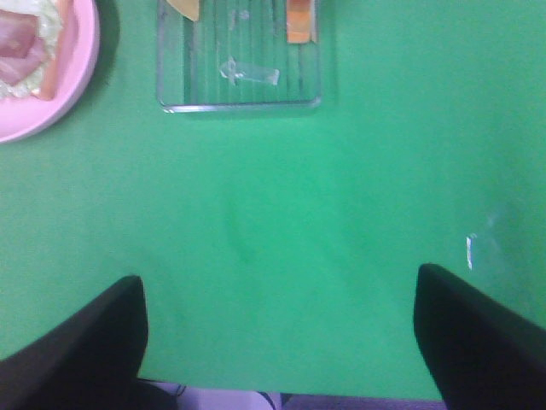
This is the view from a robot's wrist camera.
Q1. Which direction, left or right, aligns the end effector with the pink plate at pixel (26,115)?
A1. Left, no doubt.

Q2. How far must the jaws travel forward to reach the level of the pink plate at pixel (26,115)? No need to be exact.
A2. 30 centimetres more.

